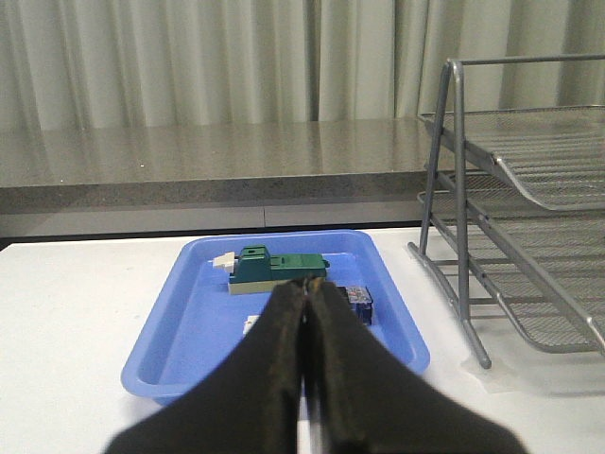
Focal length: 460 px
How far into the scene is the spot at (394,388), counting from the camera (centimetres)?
6.9
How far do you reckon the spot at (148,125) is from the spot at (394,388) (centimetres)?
132.5
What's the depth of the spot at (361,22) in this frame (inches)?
46.9
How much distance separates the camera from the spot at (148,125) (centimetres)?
129.2
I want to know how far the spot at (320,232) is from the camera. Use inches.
26.5
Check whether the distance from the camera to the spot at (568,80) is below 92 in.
yep
